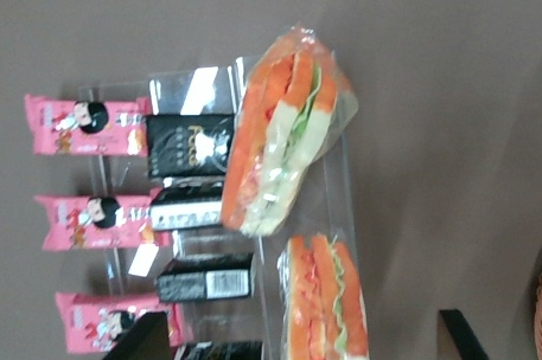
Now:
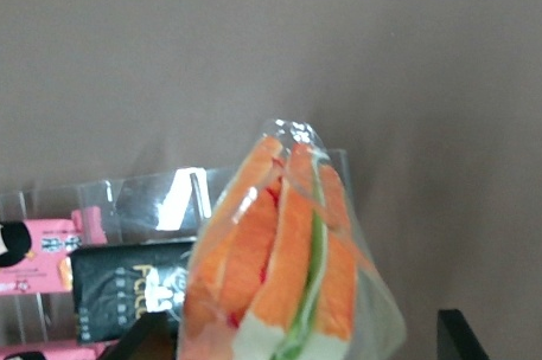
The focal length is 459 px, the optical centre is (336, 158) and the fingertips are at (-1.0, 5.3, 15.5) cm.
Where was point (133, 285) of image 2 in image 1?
[187, 140]
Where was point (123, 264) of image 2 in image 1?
[181, 125]
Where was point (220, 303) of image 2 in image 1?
[262, 104]
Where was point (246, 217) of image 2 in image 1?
[275, 66]
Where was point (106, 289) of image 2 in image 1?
[169, 141]
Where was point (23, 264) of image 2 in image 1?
[102, 133]
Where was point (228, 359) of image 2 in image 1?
[262, 144]
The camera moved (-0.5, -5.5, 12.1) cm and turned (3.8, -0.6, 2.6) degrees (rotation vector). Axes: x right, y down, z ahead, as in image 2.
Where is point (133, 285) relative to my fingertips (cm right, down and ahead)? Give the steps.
In image 1: (187, 140)
Lens distortion: small
Corrected for the turn = (187, 140) rotated by (-3.8, 0.6, -2.6) degrees = (192, 177)
Disparity in y = 177 - 285 = -108 px
Pixels from centre = 177 - 158 = 19 px
Depth = (focal length * move down - pixels from centre * move ahead) / disparity = (459 * (-5.5) - 19 * 12.1) / (-108) = (-2524.5 - 229.9) / (-108) = -2754.4 / (-108) = 25.5 cm
Right of the camera ~ -11.4 cm
Down from the camera ~ 7.2 cm
Offset = (right, down, depth) - fingertips = (-11.4, 7.2, 25.5) - (-1.0, 5.3, 15.5) = (-10.4, 1.9, 10.0) cm
Would closing now pinch that exact spot? no
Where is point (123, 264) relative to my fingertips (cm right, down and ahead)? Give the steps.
In image 1: (181, 125)
Lens distortion: small
Corrected for the turn = (181, 125) rotated by (-3.8, 0.6, -2.6) degrees = (186, 162)
Disparity in y = 162 - 264 = -102 px
Pixels from centre = 162 - 158 = 4 px
Depth = (focal length * move down - pixels from centre * move ahead) / disparity = (459 * (-5.5) - 4 * 12.1) / (-102) = (-2524.5 - 48.4) / (-102) = -2572.9 / (-102) = 25.2 cm
Right of the camera = (x - centre x) * depth / focal length = (123 - 336) * 25.2 / 459 = -11.7 cm
Down from the camera = (y - centre y) * depth / focal length = (264 - 158) * 25.2 / 459 = 5.8 cm
Offset = (right, down, depth) - fingertips = (-11.7, 5.8, 25.2) - (-1.0, 5.3, 15.5) = (-10.7, 0.5, 9.7) cm
Would closing now pinch that exact spot? no
